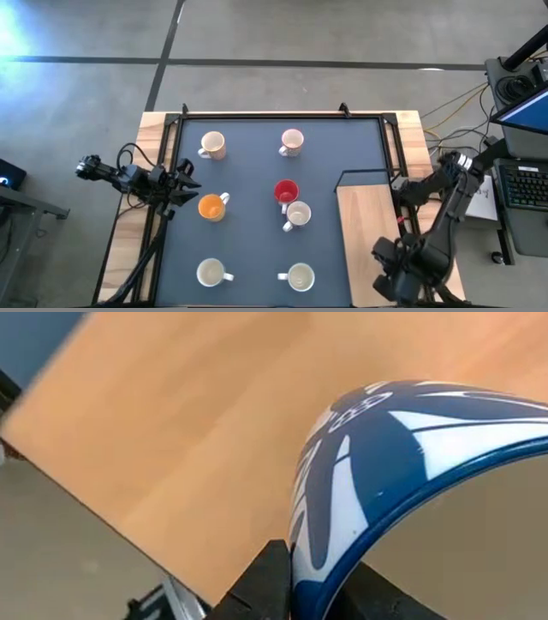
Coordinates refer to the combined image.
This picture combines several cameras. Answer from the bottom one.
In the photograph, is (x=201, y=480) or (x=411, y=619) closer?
(x=411, y=619)

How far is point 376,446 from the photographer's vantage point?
98 millimetres

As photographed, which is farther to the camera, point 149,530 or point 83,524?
point 83,524

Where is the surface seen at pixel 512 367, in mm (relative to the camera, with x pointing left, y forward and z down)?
(-108, 198, -44)

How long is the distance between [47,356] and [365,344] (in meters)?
0.176

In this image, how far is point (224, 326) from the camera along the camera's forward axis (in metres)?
0.194

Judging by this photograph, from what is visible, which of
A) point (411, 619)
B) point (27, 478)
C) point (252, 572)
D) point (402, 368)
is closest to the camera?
point (411, 619)

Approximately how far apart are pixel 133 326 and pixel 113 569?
1.275 m

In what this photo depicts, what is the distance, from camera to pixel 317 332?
0.194 meters

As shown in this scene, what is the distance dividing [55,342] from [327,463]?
0.202 metres

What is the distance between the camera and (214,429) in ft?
0.692

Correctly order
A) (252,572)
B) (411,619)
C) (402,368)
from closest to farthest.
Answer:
(411,619), (252,572), (402,368)

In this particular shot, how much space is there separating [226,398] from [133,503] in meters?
0.075

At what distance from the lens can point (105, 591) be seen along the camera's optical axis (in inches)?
53.61

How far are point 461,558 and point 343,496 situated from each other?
0.064 meters

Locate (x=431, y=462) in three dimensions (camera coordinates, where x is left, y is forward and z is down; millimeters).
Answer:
(-29, 79, -1)

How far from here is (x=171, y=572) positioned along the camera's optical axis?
0.245 metres

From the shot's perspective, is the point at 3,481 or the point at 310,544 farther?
the point at 3,481

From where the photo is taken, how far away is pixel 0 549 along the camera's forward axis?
130.9 cm

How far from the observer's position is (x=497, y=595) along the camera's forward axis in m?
0.131

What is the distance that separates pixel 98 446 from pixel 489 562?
0.178m

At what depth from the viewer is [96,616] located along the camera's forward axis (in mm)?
1398

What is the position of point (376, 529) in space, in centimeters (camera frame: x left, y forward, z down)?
(-1.7, 7.4, 1.1)
